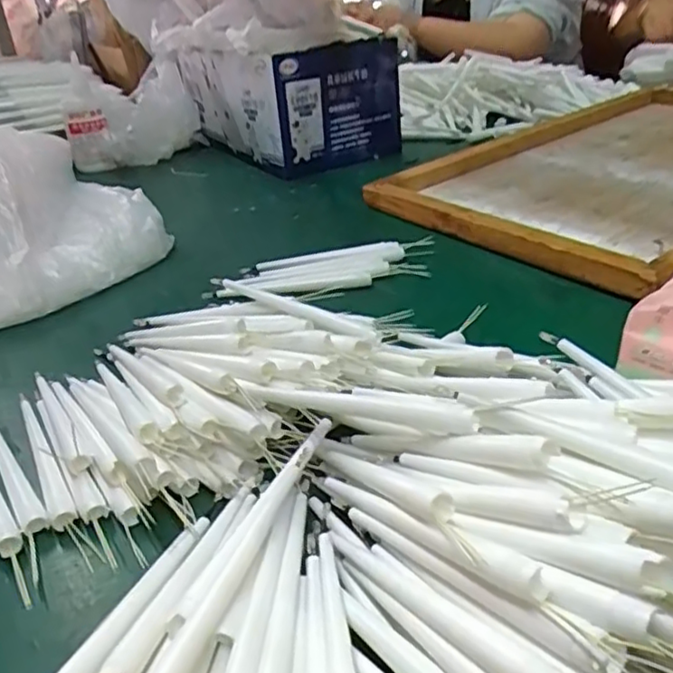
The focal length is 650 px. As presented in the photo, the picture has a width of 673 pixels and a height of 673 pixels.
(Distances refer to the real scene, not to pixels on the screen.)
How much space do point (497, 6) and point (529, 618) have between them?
1.41 m

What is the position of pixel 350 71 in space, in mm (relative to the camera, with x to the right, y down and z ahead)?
(15, -290, 716)

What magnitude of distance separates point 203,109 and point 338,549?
74.5 centimetres

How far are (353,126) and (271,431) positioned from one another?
0.54 metres

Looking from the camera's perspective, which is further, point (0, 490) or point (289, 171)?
point (289, 171)

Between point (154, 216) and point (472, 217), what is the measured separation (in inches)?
10.66

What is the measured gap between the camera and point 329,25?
737 millimetres

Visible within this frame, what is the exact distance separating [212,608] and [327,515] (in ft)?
0.21

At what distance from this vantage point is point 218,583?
0.751ft

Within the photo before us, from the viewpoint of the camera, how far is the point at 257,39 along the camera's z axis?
690 mm

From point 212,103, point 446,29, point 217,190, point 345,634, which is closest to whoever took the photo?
point 345,634

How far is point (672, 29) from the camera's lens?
3.825 feet

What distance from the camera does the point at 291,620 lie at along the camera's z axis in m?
0.23

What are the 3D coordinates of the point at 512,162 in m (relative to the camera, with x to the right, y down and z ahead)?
(0.188, -0.186, 0.698)

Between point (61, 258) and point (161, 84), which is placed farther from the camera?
point (161, 84)

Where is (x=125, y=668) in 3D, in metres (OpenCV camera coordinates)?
(-0.068, 0.107, 0.210)

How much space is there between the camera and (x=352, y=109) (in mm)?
741

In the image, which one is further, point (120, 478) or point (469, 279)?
point (469, 279)

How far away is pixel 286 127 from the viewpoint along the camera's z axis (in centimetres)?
71.3

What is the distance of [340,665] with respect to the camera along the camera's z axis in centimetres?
21.2

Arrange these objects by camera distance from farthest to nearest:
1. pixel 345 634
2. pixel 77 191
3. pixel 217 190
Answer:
pixel 217 190 → pixel 77 191 → pixel 345 634

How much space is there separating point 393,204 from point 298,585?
1.371 ft

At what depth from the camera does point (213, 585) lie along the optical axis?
228 mm
